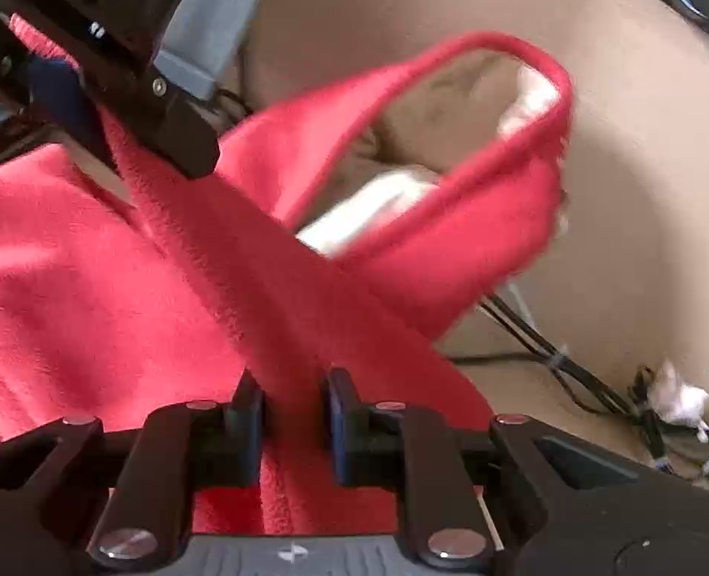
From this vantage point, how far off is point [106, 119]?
around 5.1in
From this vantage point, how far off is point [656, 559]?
around 2.1in
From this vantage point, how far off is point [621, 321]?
around 16.4in
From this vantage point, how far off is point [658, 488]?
around 2.6in
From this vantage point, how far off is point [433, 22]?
around 15.3in
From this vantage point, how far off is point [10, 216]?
around 9.0in
